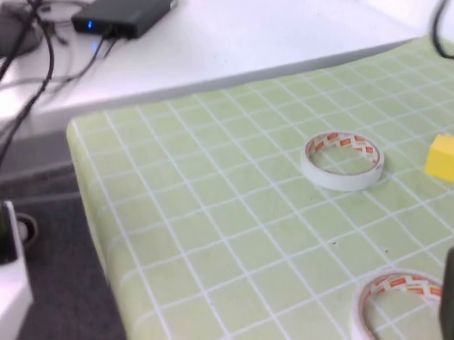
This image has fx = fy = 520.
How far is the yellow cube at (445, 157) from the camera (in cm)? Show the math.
Real size: about 4.9 cm
Edge pixels: (439, 177), (453, 136)
Size in the image = sqrt((453 - 439)^2 + (177 - 136)^2) = 43 px
Depth = focal length * real size / size in the image = 520 * 4.9 / 43 = 59.3 cm
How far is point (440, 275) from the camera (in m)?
0.47
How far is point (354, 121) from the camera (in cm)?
69.0
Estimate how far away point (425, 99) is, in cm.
74.3
